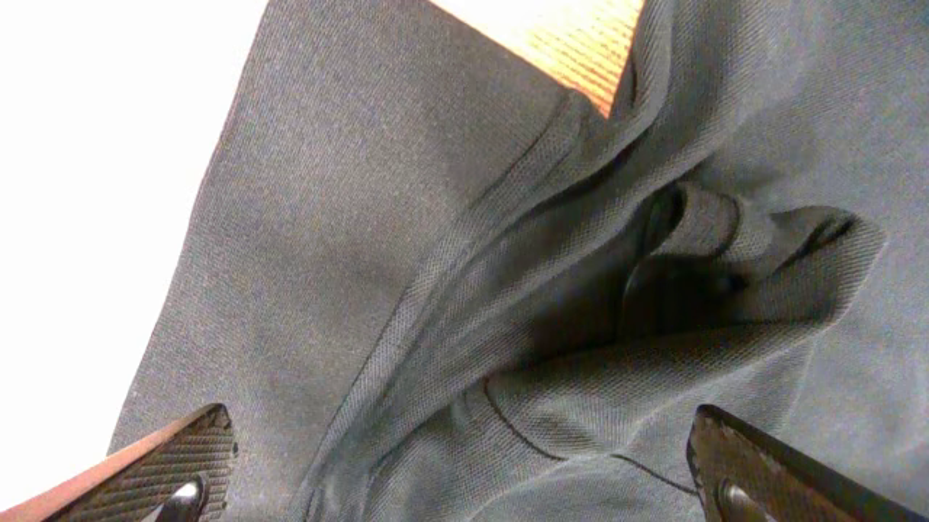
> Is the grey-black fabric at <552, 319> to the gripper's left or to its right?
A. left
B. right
B
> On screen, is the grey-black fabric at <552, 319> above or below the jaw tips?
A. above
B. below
A
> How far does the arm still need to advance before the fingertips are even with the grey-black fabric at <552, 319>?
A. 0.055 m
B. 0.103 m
A
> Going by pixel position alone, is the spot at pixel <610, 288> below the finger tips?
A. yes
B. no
B
